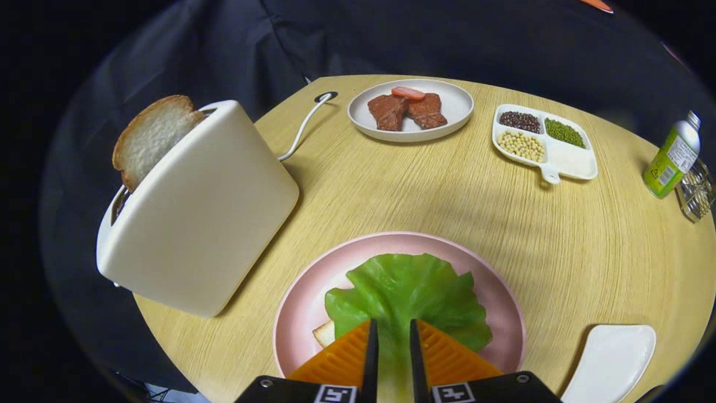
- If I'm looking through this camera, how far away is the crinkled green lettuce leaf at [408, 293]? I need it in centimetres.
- Depth: 15.4 centimetres.
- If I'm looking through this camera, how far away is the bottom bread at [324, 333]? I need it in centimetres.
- Depth: 17.3 centimetres.
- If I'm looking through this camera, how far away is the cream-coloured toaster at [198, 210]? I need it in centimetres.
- Depth: 17.5 centimetres.
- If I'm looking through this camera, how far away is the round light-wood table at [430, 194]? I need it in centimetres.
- Depth: 27.0 centimetres.
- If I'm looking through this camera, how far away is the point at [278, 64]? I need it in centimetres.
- Depth: 77.9 centimetres.
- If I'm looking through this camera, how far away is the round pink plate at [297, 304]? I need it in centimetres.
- Depth: 19.6 centimetres.
